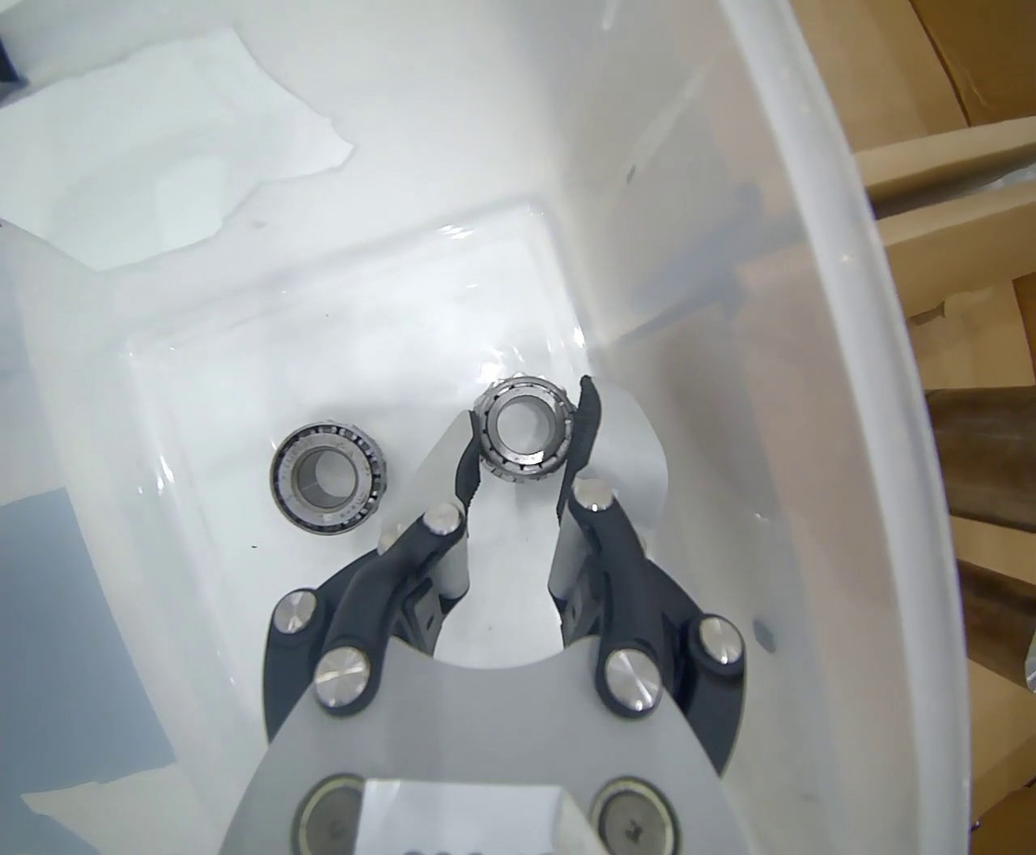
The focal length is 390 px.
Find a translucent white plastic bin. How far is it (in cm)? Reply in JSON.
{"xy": [631, 194], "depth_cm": 9.4}
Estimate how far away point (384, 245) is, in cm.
14.4
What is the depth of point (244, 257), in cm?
14.1
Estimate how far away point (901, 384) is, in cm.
5.3
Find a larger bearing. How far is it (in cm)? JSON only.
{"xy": [329, 470], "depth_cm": 13.4}
